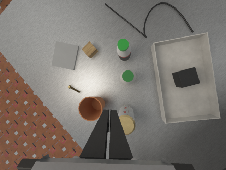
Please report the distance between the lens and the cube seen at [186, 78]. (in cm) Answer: 33.9 cm
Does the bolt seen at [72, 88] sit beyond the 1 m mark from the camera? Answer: nope
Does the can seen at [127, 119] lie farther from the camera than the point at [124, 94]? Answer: nope
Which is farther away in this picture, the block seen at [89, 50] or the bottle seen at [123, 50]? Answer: the block
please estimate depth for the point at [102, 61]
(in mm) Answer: 430 mm
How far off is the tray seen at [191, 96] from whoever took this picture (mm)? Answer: 385 mm
